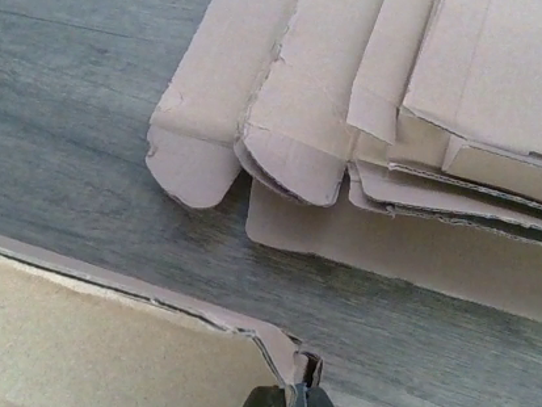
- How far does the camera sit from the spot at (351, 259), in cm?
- 23.3 cm
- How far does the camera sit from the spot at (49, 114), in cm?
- 29.4 cm
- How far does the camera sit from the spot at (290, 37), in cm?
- 29.7 cm
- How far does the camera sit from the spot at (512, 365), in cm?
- 22.7 cm
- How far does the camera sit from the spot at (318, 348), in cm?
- 23.3 cm
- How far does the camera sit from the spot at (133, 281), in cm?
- 24.9 cm
